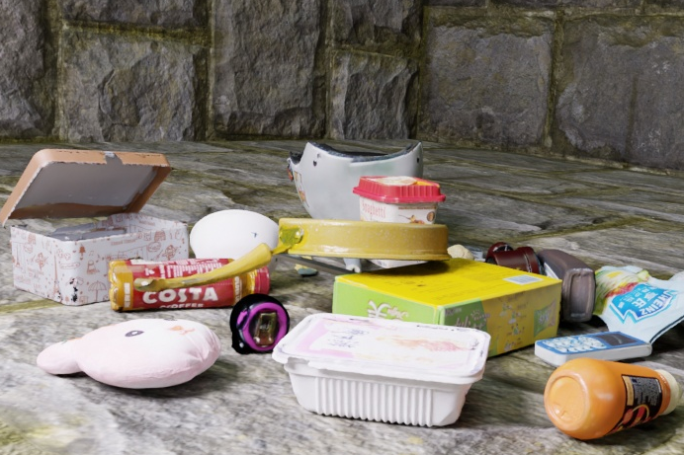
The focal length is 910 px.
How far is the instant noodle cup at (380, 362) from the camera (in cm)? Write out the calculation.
Opposite edges: (271, 354), (480, 378)
Actual span ≈ 18.2 cm
Apparent span = √((480 − 271)² + (378 − 354)²) = 210 px
Depth = focal length × actual span ÷ apparent span = 910 × 18.2 ÷ 210 = 78.9 cm
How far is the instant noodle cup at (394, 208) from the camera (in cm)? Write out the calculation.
Opposite edges: (397, 176), (397, 267)
Actual span ≈ 13.6 cm
Apparent span = 267 − 176 = 91 px
Depth = focal length × actual span ÷ apparent span = 910 × 13.6 ÷ 91 = 136.0 cm
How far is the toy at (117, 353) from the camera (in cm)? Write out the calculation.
Opposite edges: (38, 354), (220, 354)
Actual span ≈ 16.1 cm
Apparent span = 220 − 38 = 182 px
Depth = focal length × actual span ÷ apparent span = 910 × 16.1 ÷ 182 = 80.5 cm
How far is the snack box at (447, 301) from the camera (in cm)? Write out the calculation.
Opposite edges: (334, 278), (558, 325)
Actual span ≈ 24.9 cm
Apparent span = √((558 − 334)² + (325 − 278)²) = 229 px
Depth = focal length × actual span ÷ apparent span = 910 × 24.9 ÷ 229 = 98.9 cm
